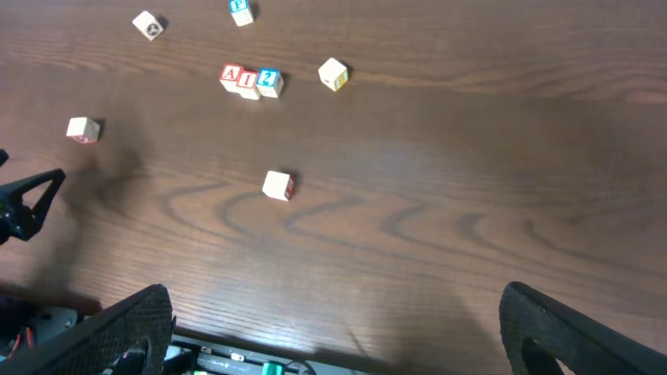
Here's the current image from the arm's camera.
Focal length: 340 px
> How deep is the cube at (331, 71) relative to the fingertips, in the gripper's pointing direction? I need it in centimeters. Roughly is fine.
45 cm
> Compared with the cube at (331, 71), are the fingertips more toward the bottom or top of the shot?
bottom
